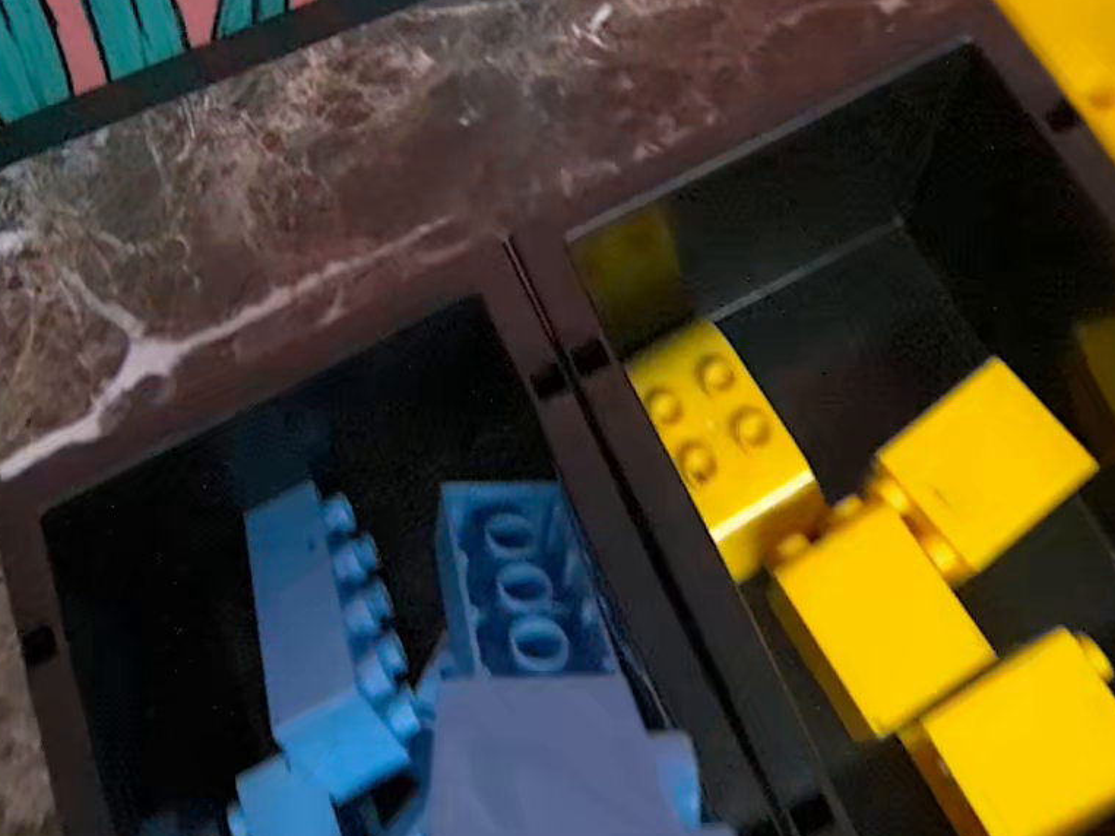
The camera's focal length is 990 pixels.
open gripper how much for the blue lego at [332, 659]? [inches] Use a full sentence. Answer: Measured across, the blue lego at [332, 659] comes to 1.1 inches.
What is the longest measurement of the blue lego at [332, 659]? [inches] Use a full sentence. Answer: The longest measurement of the blue lego at [332, 659] is around 2.8 inches.
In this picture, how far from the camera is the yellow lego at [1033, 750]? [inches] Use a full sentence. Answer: Seen from the camera, the yellow lego at [1033, 750] lies at a depth of 8.2 inches.
